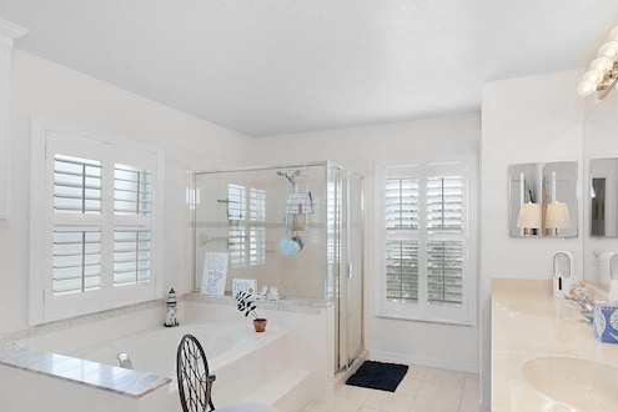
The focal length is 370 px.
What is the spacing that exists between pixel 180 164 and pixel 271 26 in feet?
6.14

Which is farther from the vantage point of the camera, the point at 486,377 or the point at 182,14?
the point at 486,377

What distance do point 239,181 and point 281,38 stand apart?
1770 mm

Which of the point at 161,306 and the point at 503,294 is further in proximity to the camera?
the point at 161,306

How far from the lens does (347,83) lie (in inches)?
111

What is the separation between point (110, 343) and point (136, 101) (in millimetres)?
1905

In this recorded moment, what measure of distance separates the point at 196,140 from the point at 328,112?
1.33 meters

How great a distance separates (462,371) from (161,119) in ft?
11.9

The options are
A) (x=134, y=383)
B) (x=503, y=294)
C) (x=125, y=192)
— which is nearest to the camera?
(x=134, y=383)

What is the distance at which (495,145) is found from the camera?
2637mm

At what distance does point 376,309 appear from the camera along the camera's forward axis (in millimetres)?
3805

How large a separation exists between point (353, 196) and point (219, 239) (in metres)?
1.40

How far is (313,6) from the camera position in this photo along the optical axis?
1.88m

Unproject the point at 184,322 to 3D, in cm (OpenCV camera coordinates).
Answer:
(-114, 108, 345)

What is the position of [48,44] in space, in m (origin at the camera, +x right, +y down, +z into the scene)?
(-1.53, -0.95, 2.37)

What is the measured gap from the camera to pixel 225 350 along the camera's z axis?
3.04 metres

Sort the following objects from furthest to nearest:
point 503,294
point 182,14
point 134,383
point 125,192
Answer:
point 125,192
point 503,294
point 182,14
point 134,383

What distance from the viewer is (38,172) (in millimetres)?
2501

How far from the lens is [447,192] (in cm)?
357

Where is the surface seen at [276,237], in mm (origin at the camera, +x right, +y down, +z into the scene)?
(-297, 308, 3526)

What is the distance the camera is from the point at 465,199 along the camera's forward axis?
3.48m

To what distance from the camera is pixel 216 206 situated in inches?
147
